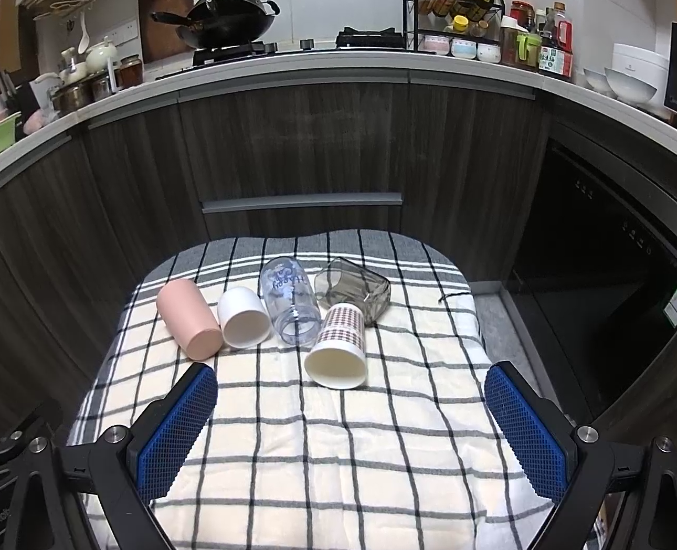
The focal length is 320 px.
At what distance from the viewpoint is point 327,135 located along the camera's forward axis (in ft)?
2.50

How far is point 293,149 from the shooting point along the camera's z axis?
784 millimetres

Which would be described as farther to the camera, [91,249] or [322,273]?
[91,249]

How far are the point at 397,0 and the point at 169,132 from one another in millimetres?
978

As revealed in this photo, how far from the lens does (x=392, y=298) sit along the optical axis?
488 mm

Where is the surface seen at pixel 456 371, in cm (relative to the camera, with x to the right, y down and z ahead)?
(14.9, 12.3, 37.9)

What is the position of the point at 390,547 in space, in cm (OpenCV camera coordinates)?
(4.6, 25.8, 22.3)

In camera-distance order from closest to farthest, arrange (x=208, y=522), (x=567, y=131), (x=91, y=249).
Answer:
(x=208, y=522), (x=567, y=131), (x=91, y=249)

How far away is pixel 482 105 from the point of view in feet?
2.25

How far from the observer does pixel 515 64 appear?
0.74 m

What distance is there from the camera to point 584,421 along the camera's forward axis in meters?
0.56

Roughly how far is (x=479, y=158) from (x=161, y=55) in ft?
4.31

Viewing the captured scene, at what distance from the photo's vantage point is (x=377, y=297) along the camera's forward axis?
426mm

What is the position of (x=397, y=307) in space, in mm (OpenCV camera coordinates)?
(87, 49, 472)

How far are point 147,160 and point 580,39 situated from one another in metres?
1.30

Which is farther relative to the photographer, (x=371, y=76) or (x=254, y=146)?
(x=254, y=146)

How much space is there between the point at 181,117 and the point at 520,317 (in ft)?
3.87

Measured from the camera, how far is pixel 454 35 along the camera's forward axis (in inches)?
31.58

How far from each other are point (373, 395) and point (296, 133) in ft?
2.13

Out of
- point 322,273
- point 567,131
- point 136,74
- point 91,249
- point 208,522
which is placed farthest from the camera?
point 136,74

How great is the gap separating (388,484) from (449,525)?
0.08m

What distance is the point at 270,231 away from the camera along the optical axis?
93.7cm
